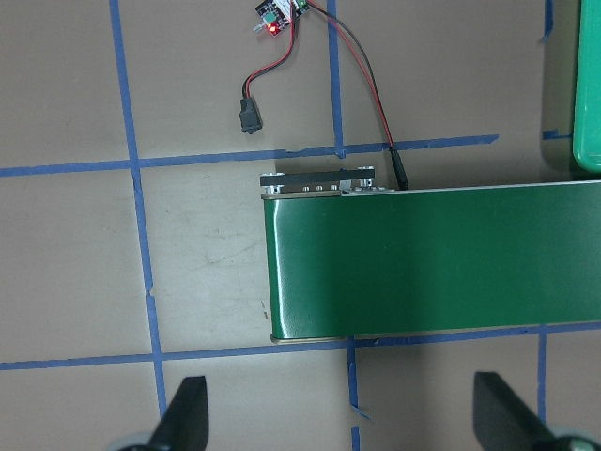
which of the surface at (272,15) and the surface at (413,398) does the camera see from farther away The surface at (413,398).
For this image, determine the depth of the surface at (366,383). 550 millimeters.
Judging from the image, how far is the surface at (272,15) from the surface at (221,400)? 463 millimeters.
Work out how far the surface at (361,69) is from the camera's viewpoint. 494 millimeters.
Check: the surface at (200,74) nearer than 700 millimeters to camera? Yep.
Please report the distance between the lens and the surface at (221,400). 552 millimeters.
